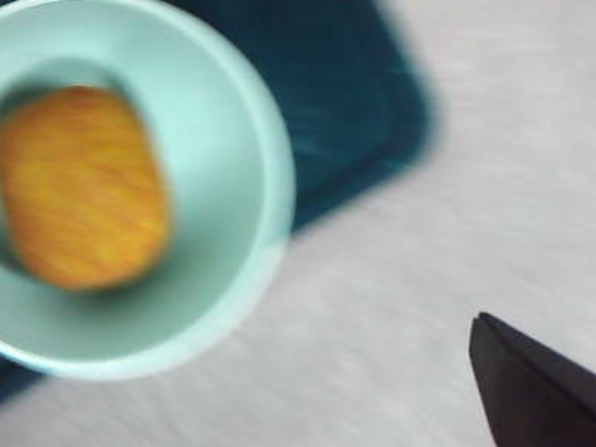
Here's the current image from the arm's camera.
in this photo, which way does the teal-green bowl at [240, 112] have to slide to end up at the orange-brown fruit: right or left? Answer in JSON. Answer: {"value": "left"}
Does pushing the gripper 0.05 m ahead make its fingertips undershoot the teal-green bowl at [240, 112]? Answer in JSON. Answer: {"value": true}
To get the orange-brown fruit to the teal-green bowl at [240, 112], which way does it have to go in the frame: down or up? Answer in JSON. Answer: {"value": "up"}
